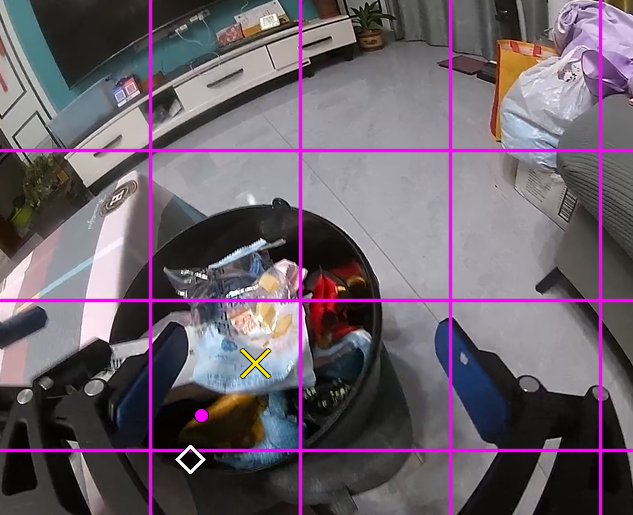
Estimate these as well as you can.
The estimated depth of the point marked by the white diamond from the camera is 18 cm.
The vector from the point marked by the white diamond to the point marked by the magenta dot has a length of 4 cm.
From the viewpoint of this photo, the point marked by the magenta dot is 20 cm away.
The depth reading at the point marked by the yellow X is 18 cm.
